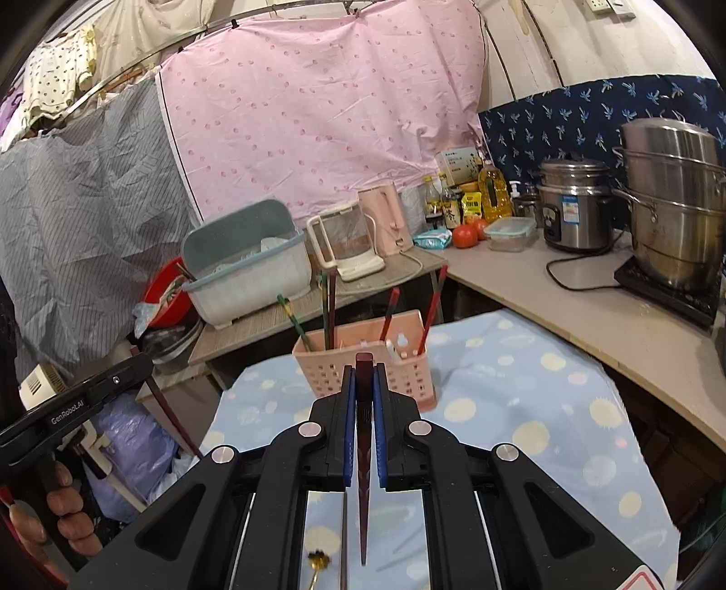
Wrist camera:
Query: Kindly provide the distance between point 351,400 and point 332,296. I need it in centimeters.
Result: 31.6
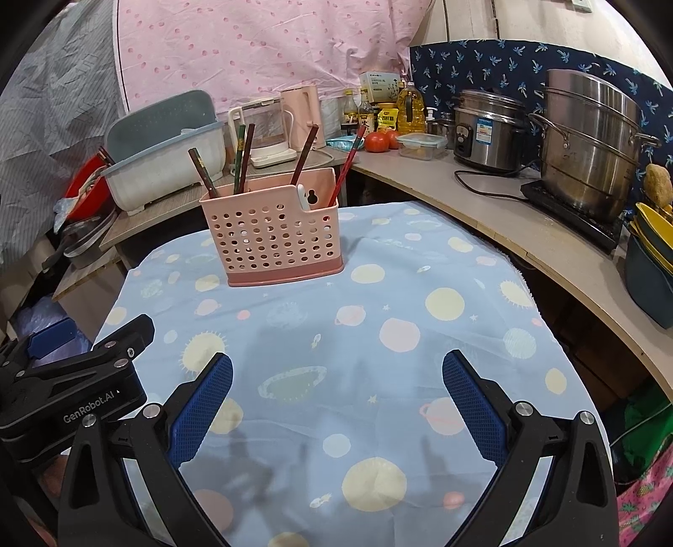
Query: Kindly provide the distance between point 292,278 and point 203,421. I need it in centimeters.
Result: 32.3
